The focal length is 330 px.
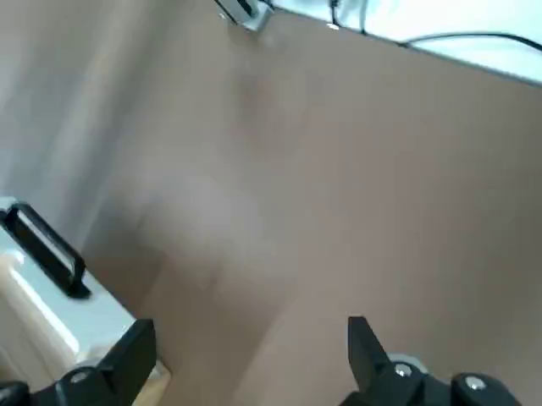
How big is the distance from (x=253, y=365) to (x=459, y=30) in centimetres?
48.5

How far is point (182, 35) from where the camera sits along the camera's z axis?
1.781 feet

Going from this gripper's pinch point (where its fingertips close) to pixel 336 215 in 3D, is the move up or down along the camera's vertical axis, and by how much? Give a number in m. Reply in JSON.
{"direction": "up", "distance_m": 0.041}

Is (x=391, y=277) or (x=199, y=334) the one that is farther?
(x=199, y=334)

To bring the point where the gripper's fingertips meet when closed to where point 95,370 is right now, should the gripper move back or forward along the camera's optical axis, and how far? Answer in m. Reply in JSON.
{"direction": "back", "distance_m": 0.056}

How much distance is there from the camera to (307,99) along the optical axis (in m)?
0.439

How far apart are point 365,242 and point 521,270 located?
155mm

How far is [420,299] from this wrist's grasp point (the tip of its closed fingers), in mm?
274

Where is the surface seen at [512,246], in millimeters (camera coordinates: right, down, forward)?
(245, 43, 331)

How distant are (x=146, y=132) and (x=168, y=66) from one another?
0.117m

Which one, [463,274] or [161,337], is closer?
[463,274]

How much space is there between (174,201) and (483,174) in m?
0.420

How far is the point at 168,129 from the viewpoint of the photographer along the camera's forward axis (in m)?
0.536

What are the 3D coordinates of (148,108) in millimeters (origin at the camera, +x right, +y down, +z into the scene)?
(-212, -164, 560)

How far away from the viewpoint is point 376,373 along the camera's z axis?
0.102 meters

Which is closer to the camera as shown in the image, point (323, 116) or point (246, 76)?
point (323, 116)

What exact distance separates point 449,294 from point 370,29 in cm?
33.3

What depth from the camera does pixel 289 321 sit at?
423 mm

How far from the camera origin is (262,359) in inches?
17.10

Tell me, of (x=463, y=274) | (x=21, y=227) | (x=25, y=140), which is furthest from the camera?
(x=25, y=140)

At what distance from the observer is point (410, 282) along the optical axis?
14.50 inches

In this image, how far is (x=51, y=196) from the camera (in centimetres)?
65.3

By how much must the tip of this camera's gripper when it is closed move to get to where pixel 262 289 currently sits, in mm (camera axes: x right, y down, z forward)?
(-5, 61, 288)

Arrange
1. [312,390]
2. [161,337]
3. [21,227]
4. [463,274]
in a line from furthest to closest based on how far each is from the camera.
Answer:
[161,337]
[21,227]
[312,390]
[463,274]

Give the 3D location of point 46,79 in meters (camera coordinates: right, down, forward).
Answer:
(-0.482, -0.268, 0.693)

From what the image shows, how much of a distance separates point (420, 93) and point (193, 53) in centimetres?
35.4

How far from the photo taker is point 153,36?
1.873 feet
